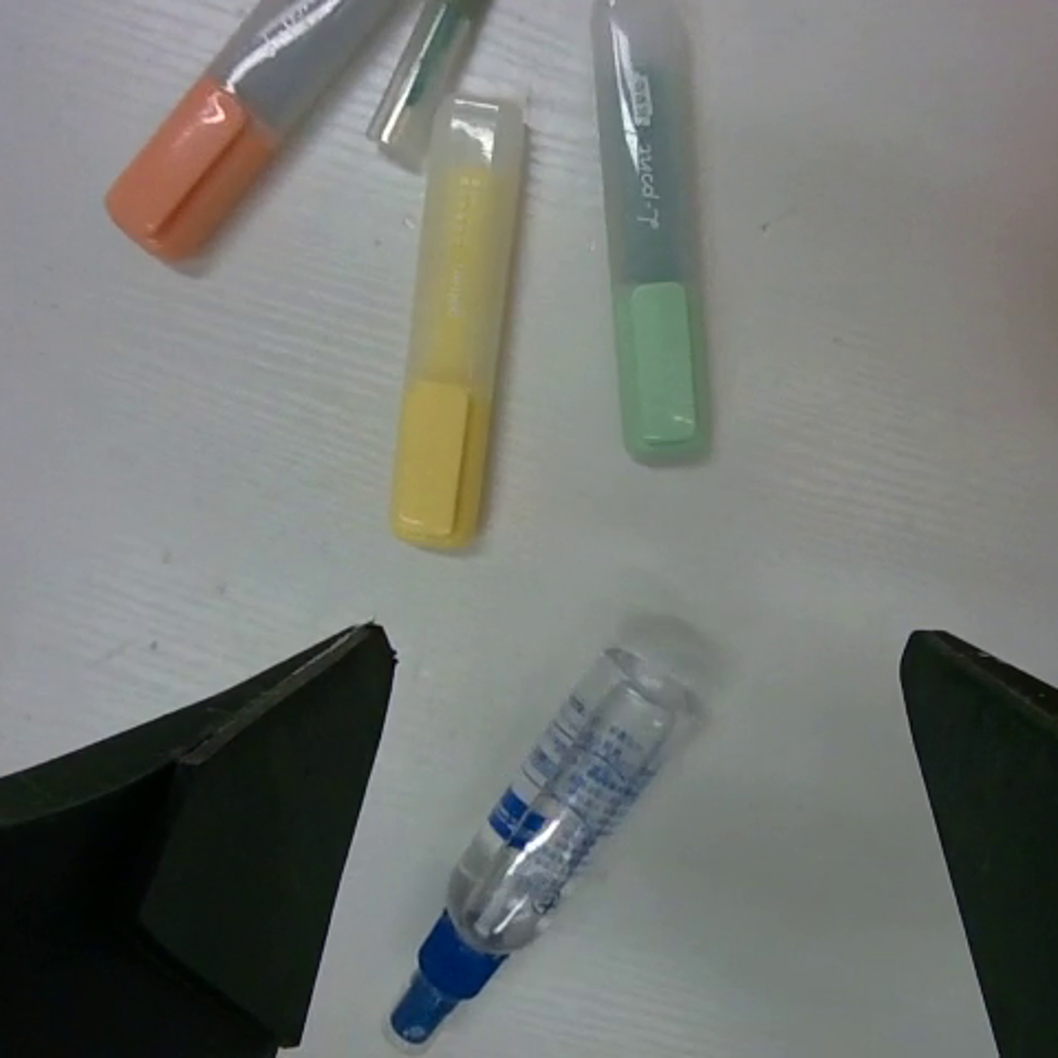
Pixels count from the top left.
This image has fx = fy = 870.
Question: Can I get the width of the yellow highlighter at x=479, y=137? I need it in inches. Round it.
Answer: 1 inch

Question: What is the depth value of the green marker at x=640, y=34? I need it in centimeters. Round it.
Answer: Roughly 22 centimeters from the viewpoint.

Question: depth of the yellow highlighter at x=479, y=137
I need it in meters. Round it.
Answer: 0.22 meters.

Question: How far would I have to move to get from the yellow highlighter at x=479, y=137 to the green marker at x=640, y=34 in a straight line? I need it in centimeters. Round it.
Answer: ~5 centimeters

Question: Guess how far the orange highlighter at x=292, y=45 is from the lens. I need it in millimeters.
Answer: Close to 216 millimeters.

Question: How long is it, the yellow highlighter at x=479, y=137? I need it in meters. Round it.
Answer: I make the yellow highlighter at x=479, y=137 about 0.12 meters.

